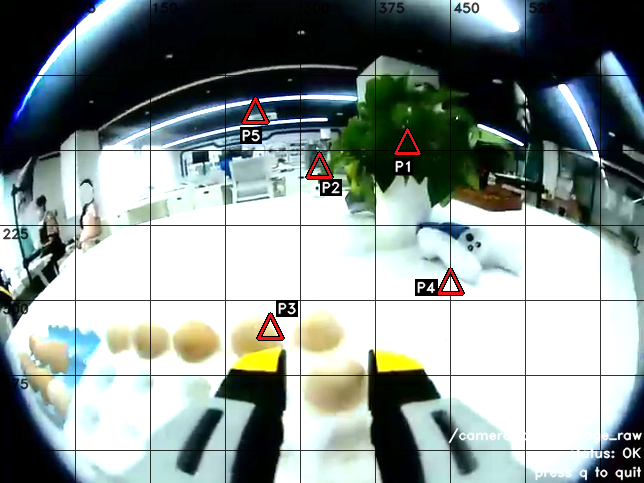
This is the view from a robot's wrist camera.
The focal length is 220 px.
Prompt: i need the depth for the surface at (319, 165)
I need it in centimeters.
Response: 317.5 centimeters

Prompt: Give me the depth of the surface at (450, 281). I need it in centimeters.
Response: 26.4 centimeters

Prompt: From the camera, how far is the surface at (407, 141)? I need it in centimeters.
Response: 30.7 centimeters

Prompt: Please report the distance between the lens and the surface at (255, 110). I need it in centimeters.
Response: 496.1 centimeters

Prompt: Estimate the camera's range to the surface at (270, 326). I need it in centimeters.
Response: 15.1 centimeters

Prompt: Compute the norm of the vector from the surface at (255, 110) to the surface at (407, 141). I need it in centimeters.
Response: 612.9 centimeters

